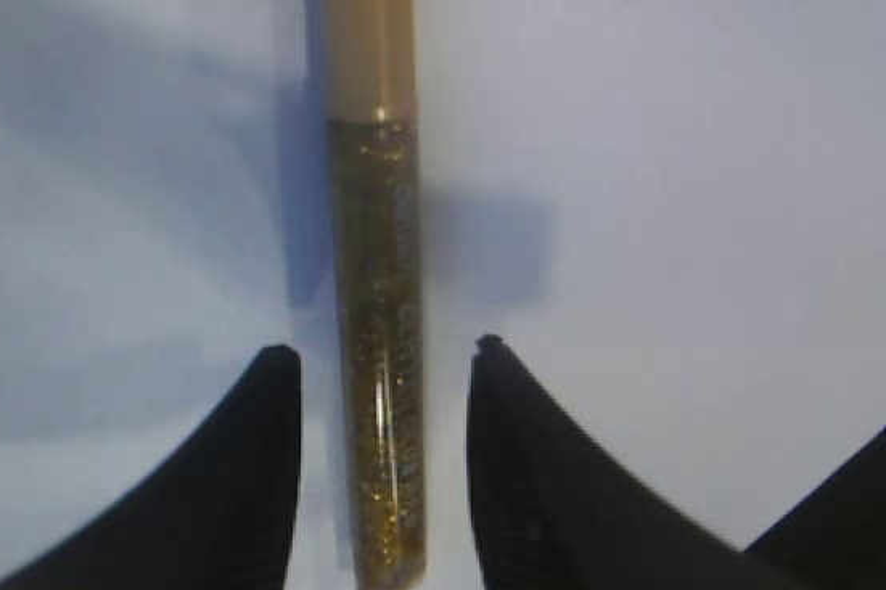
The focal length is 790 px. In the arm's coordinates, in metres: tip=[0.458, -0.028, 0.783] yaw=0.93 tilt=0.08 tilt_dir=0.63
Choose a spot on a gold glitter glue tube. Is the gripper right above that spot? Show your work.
Gold glitter glue tube: at (372, 203)
Spot straight below the gripper: (381, 357)
Offset right in the image ≈ -0.002 m
Offset up in the image ≈ 0.027 m
Image right, in the arm's axes = (cos(yaw), sin(yaw)) = (cos(0.93), sin(0.93)) = (0.598, 0.802)
Image up, in the arm's axes = (-sin(yaw), cos(yaw)) = (-0.802, 0.598)
Move = offset right × image right + offset up × image up = -0.002 × (0.598, 0.802) + 0.027 × (-0.802, 0.598) = (-0.023, 0.015) m
Goal = tip + move = (0.458, -0.028) + (-0.023, 0.015) = (0.435, -0.013) m
Length of the move = √((-0.023)² + 0.015²) = 0.027 m
Lined up (within 0.02 m)? 0.027 ≥ 0.02, so no
